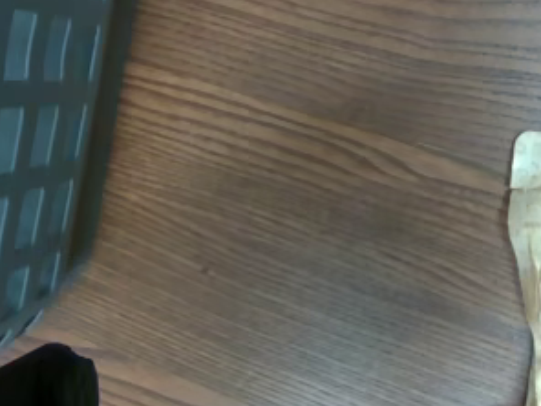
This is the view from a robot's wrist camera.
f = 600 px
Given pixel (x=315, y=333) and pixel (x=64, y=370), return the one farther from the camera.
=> Pixel (x=315, y=333), it's more distant.
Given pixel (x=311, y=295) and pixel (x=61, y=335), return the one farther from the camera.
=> Pixel (x=61, y=335), it's more distant.
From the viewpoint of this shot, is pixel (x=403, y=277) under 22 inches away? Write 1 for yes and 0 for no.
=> 1
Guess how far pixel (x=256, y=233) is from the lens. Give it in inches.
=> 12.6 inches or so.
